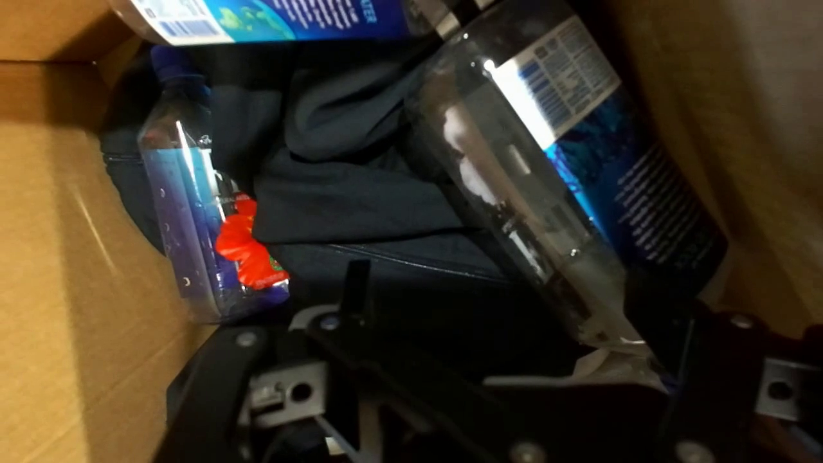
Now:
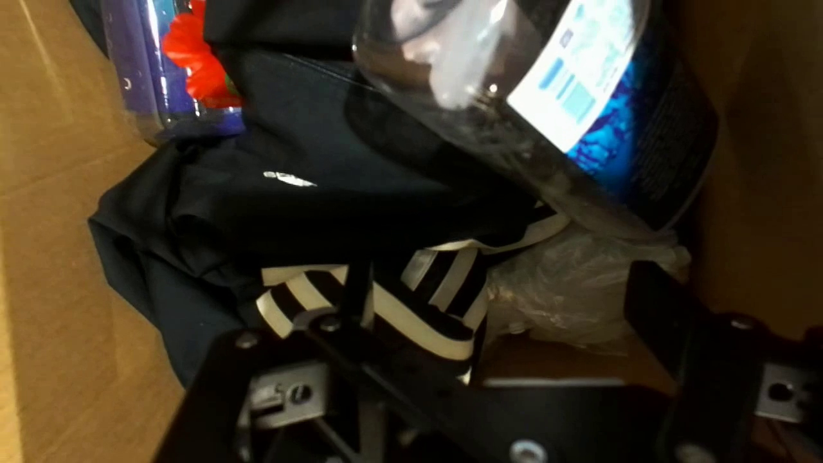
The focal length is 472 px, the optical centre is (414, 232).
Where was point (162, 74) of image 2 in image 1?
[217, 271]
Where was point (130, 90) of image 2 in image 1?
[189, 286]
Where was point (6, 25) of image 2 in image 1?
[81, 251]
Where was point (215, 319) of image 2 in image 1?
out of view
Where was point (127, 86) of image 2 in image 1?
[186, 283]
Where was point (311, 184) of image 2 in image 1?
hidden
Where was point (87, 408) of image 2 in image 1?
out of view
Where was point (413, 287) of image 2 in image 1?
hidden
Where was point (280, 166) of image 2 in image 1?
hidden
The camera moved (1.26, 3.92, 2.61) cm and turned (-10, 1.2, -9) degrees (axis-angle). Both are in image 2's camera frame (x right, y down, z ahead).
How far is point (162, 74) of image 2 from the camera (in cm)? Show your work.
In image 1: (217, 271)
Lens distortion: small
Corrected for the turn = (217, 271) rotated by (10, -1.2, 9) degrees = (207, 156)
Shift in y = 156 - 74 = 82 px
Pixels from centre = 156 - 232 = -76 px
Depth = (focal length * move down - pixels from centre * move ahead) / shift = (472 * 3.92 - (-76) * 2.61) / 82 = (1850.24 - (-198.36)) / 82 = 2048.6 / 82 = 25.0 cm
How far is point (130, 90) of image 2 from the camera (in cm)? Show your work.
In image 1: (189, 286)
Lens distortion: small
Corrected for the turn = (189, 286) rotated by (10, -1.2, 9) degrees = (177, 167)
Shift in y = 167 - 90 = 77 px
Pixels from centre = 167 - 232 = -65 px
Depth = (focal length * move down - pixels from centre * move ahead) / shift = (472 * 3.92 - (-65) * 2.61) / 77 = (1850.24 - (-169.65)) / 77 = 2019.89 / 77 = 26.2 cm
